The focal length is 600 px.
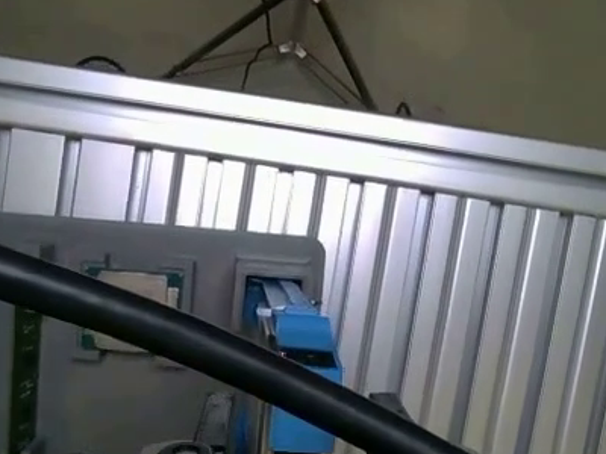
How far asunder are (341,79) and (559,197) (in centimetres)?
84.3

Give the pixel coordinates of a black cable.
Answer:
(74, 289)

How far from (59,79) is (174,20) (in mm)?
918

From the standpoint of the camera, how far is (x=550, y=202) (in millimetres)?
348

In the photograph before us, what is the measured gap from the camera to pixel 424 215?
1.125 feet

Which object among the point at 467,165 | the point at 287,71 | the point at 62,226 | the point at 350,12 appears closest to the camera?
the point at 62,226

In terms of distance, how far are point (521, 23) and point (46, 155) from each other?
116.7cm

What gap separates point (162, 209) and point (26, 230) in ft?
0.244

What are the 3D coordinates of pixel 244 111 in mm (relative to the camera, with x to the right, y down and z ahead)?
(-33, -64, 332)

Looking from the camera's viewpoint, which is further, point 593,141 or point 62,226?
point 593,141

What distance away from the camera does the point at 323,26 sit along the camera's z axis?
1.146 m

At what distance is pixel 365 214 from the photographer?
338 millimetres

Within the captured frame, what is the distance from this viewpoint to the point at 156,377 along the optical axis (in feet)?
1.055

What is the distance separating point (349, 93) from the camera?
1.146m

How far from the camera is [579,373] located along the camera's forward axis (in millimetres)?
351

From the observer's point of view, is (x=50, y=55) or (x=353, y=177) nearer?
(x=353, y=177)

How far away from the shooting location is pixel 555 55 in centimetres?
126.5

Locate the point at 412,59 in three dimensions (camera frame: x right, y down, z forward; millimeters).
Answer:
(219, -336, 1233)
